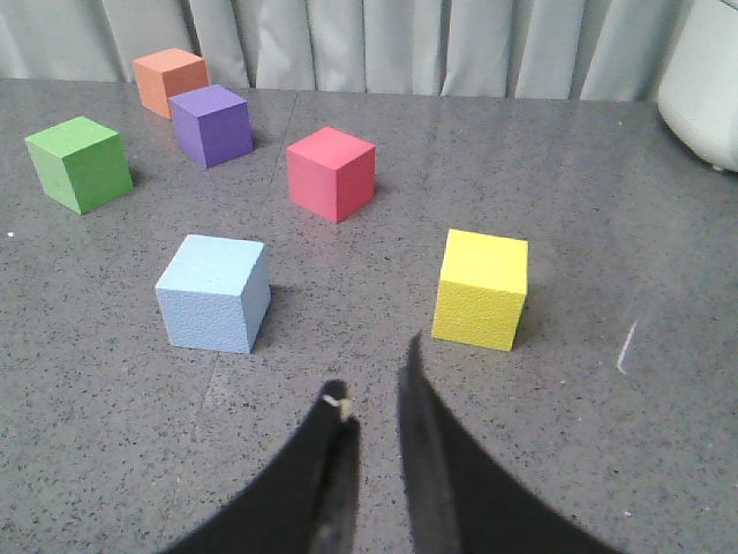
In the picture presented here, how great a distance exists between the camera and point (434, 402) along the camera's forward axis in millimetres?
100

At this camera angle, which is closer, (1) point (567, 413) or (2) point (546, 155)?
(1) point (567, 413)

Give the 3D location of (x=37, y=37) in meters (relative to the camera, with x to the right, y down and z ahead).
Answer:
(-0.429, -0.295, 0.748)

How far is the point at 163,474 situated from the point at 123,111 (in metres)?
0.519

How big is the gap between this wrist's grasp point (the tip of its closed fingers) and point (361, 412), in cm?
27.3

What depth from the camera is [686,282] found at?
49.2cm

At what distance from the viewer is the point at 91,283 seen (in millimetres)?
471

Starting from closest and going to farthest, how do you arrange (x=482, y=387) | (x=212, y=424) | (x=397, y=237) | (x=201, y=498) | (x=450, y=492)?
(x=450, y=492) → (x=201, y=498) → (x=212, y=424) → (x=482, y=387) → (x=397, y=237)

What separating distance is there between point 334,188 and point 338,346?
0.531ft

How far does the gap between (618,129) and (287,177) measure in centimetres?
41.8

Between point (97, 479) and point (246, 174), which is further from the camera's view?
point (246, 174)

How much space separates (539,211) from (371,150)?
0.588 feet

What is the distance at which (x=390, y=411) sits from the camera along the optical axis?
0.382 meters

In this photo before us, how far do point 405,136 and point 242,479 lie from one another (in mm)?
462

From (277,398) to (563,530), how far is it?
33.9 centimetres

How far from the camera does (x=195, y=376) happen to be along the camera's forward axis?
1.313 ft

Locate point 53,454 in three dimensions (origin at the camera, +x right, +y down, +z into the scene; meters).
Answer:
(-0.191, 0.117, 0.351)

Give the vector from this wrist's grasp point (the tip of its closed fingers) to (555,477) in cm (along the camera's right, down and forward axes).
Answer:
(11.3, 9.8, 23.2)

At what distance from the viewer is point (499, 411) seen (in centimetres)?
38.4

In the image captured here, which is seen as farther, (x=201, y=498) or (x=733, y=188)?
(x=733, y=188)

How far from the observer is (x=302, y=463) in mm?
82

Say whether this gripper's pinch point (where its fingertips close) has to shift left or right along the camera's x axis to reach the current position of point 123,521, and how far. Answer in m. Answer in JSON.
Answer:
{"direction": "left", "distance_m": 0.138}

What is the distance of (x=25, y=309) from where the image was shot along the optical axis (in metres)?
0.445

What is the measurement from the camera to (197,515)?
0.325 meters

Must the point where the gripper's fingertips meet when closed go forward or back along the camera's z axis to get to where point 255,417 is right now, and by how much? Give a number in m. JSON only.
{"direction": "forward", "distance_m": 0.259}

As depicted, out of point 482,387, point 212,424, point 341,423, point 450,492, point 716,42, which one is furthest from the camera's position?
point 716,42

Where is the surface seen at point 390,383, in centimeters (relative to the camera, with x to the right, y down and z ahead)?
(1.7, 8.4, 39.9)
